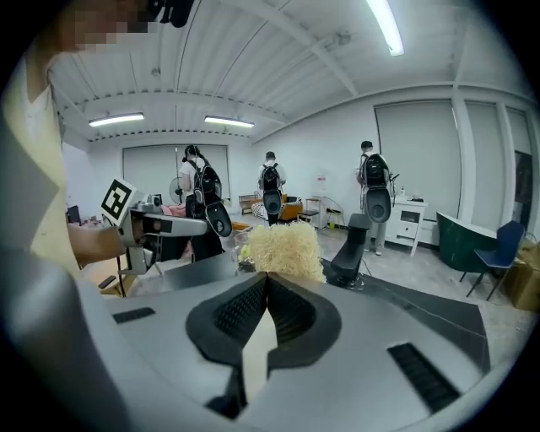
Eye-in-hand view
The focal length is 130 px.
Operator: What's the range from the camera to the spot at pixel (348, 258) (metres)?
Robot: 0.2 m
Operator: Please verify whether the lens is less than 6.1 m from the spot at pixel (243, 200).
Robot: Yep
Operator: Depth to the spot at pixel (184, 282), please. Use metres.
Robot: 0.3 m
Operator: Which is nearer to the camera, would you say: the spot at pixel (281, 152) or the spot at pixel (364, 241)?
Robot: The spot at pixel (364, 241)
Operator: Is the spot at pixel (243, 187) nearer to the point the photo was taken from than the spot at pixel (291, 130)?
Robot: Nope
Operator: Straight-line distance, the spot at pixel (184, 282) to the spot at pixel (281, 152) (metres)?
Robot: 4.0 m
